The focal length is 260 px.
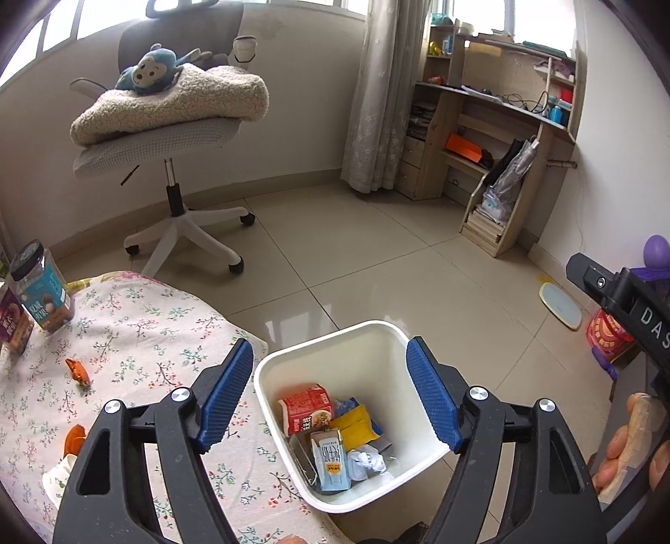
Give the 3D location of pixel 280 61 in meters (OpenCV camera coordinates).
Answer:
(-0.239, -1.041, 0.903)

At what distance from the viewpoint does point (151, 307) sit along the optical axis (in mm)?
387

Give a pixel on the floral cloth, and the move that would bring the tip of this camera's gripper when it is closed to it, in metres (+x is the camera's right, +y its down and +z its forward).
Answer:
(138,334), offset (-0.294, 0.054, 0.181)

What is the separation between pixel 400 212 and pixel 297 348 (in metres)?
1.116

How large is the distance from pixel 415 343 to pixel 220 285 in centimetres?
77.9

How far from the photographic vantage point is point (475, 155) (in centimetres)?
113.3

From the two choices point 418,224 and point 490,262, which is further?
point 418,224

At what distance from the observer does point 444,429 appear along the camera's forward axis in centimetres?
6.8

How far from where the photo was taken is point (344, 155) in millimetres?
1306

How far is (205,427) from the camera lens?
0.061m

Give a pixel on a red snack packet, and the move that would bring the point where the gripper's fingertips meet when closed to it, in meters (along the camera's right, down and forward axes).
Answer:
(306, 408), offset (-0.036, 0.169, 0.234)

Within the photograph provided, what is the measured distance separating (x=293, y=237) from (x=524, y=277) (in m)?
1.078

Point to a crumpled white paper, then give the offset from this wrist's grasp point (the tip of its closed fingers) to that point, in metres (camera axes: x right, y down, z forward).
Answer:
(369,462), offset (0.065, 0.272, 0.214)

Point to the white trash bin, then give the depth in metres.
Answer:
(378, 334), 0.387 metres

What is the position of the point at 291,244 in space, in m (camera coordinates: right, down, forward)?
(-0.149, -0.128, 0.983)

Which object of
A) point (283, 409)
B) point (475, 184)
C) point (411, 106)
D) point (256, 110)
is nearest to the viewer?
point (283, 409)

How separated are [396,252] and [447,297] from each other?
0.283 meters

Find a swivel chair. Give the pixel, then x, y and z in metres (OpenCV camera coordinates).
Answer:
(175, 138), at (-0.350, -0.316, 0.447)

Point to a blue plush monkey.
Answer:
[150, 75]

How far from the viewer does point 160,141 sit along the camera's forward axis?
0.431 metres

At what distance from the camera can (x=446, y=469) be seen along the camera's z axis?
16.24 inches

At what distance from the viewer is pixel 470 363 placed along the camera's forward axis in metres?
0.633

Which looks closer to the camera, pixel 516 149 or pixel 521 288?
pixel 516 149
